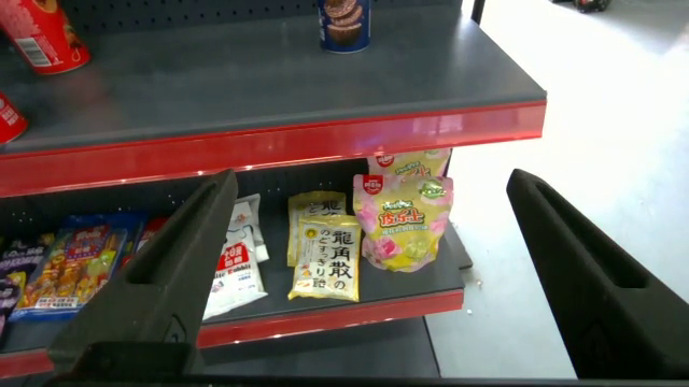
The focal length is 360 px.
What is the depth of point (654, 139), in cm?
187.6
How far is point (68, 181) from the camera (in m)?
0.325
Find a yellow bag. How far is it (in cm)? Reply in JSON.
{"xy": [327, 253], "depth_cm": 71.1}
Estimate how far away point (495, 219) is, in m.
1.512
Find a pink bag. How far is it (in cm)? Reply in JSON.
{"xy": [404, 219], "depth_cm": 63.4}
